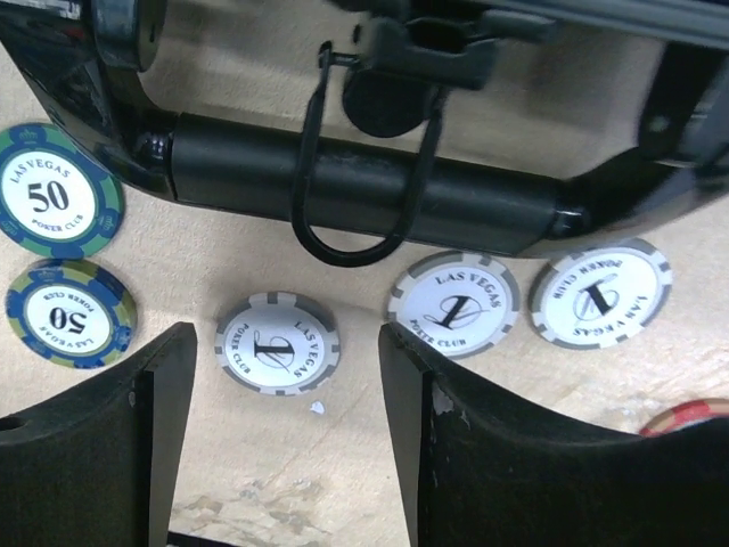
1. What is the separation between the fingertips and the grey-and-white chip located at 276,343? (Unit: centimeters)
0.9
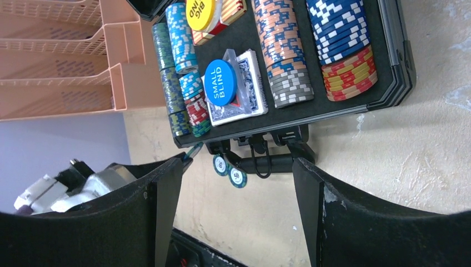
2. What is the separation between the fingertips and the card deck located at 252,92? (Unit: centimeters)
11.9
